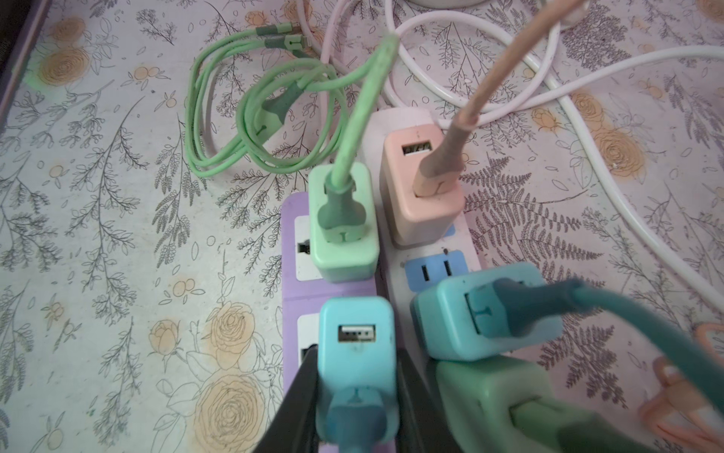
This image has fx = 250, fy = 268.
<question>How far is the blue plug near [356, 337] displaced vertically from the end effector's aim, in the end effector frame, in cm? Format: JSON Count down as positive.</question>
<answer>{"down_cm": -1.8}</answer>
